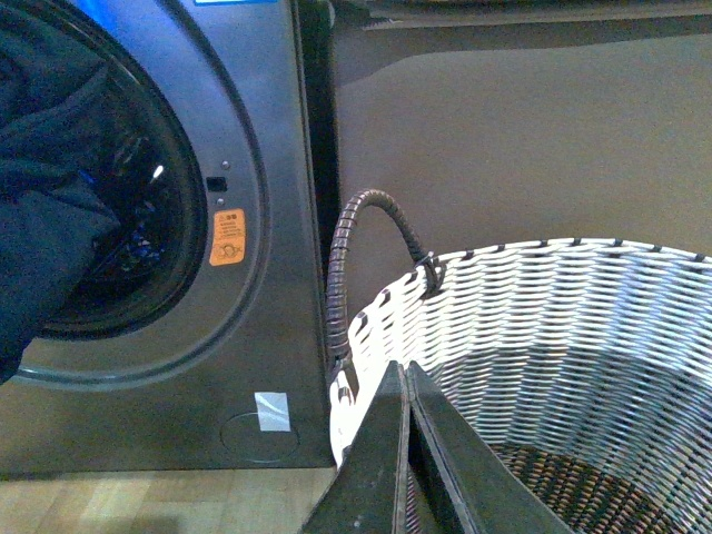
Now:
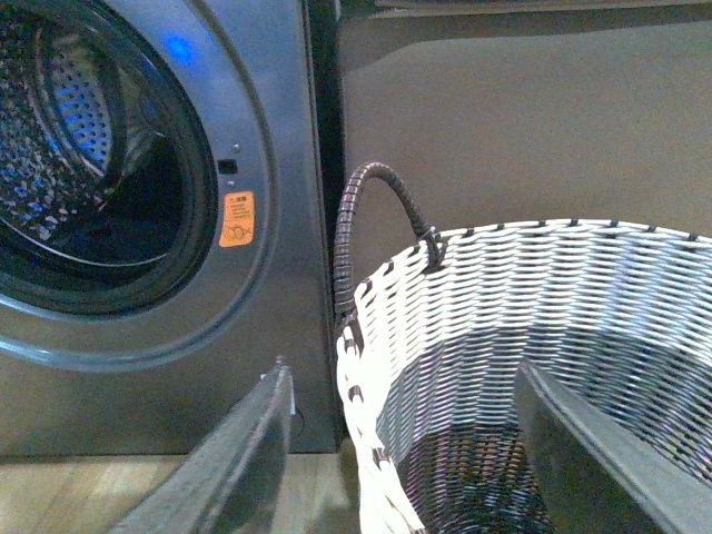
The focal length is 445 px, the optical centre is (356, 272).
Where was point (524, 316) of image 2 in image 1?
[525, 336]
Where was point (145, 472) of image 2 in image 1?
[136, 491]
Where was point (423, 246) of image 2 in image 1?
[421, 272]
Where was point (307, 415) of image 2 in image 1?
[302, 430]
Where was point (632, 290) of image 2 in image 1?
[636, 311]
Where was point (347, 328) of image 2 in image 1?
[341, 373]
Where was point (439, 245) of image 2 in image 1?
[438, 269]
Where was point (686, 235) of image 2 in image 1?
[693, 255]
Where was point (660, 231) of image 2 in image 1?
[666, 251]
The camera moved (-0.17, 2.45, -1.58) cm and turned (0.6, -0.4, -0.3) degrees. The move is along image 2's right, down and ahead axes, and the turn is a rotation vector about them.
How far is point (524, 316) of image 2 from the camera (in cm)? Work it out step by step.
In image 1: (525, 336)
Lens distortion: small
Corrected for the turn = (525, 336) rotated by (-0.6, 0.4, 0.3) degrees = (528, 342)
Shift in y = 342 - 316 = 26 px
Pixels from centre = 342 - 272 = 70 px
Depth = (focal length * move down - pixels from centre * move ahead) / shift = (445 * 2.45 - 70 * (-1.58)) / 26 = (1090.25 - (-110.6)) / 26 = 1200.85 / 26 = 46.2 cm
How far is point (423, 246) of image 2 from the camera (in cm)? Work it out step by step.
In image 1: (421, 272)
Lens distortion: small
Corrected for the turn = (421, 272) rotated by (-0.6, 0.4, 0.3) degrees = (424, 277)
Shift in y = 277 - 246 = 31 px
Pixels from centre = 277 - 272 = 5 px
Depth = (focal length * move down - pixels from centre * move ahead) / shift = (445 * 2.45 - 5 * (-1.58)) / 31 = (1090.25 - (-7.9)) / 31 = 1098.15 / 31 = 35.4 cm
